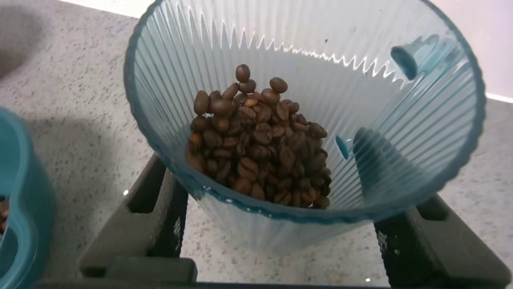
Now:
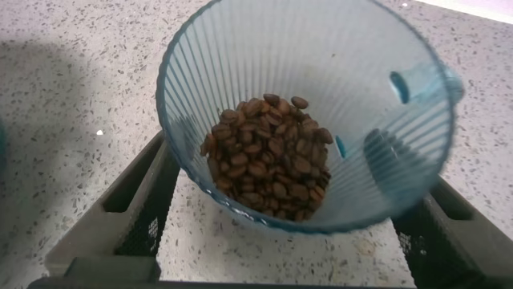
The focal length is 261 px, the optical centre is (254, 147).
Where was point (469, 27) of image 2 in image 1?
hidden
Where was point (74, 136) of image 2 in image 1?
[106, 197]
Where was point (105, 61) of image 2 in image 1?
[127, 132]
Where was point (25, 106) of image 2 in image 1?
[66, 172]
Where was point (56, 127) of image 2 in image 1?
[91, 189]
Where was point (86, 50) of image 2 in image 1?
[111, 123]
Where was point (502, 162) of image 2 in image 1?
hidden
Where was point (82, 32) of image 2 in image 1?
[108, 108]
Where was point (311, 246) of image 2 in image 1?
[293, 277]
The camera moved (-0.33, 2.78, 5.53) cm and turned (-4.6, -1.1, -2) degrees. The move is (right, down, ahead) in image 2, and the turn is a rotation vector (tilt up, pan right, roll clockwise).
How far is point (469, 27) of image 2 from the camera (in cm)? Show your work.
Same point in image 1: hidden, so can't triangulate
Estimated depth: about 23.8 cm
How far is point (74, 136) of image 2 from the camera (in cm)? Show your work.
Same point in image 1: (106, 197)
Lens distortion: small
With the camera's turn undone = (106, 197) rotated by (4.6, 1.1, 2) degrees = (113, 170)
Disparity in x = 113 - 74 = 39 px
Pixels from centre = 113 - 254 = -141 px
Depth = (focal length * move right - pixels from centre * move ahead) / disparity = (261 * (-0.33) - (-141) * 5.53) / 39 = (-86.13 - (-779.73)) / 39 = 693.6 / 39 = 17.8 cm
